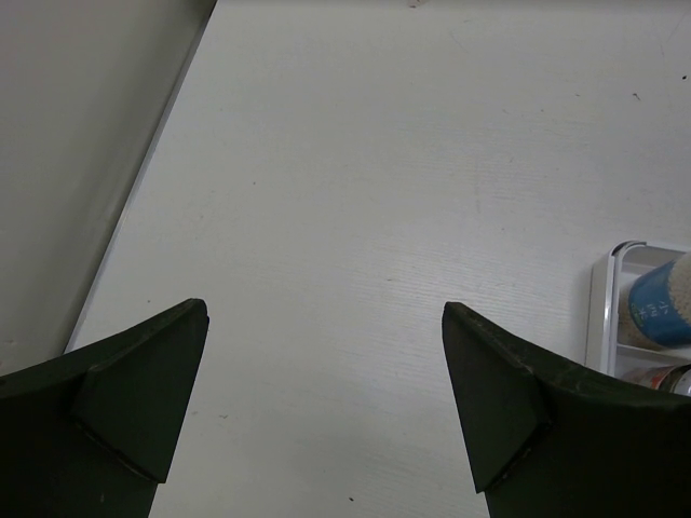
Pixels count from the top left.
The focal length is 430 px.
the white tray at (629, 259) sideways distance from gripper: right: 249mm
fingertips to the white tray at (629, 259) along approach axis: 144mm
